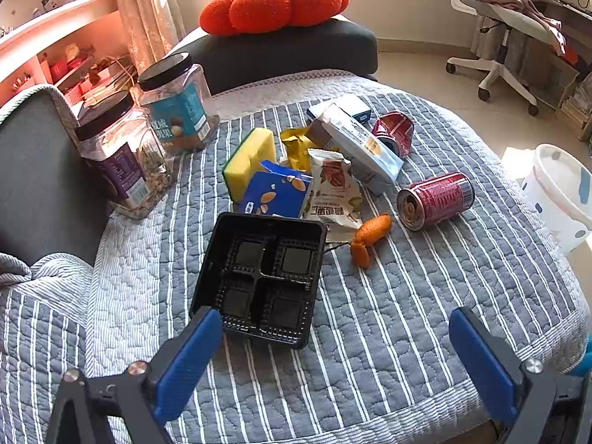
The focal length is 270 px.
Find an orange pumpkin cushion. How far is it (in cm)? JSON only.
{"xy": [300, 2], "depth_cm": 40.0}
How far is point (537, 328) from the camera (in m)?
0.228
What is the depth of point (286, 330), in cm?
23.9
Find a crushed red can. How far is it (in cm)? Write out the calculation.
Position in the image: (430, 201)
Endpoints: (427, 179), (443, 219)
Size in pixels = sqrt((443 - 427)^2 + (219 - 179)^2) = 43 px
Real size: about 4.7 cm
Distance from the camera = focal length * real size / size in pixels = 270 * 4.7 / 43 = 29.5 cm
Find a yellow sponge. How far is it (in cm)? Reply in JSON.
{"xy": [256, 149], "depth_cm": 30.6}
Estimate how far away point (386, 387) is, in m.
0.211
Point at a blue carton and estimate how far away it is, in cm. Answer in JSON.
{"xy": [278, 191], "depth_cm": 28.9}
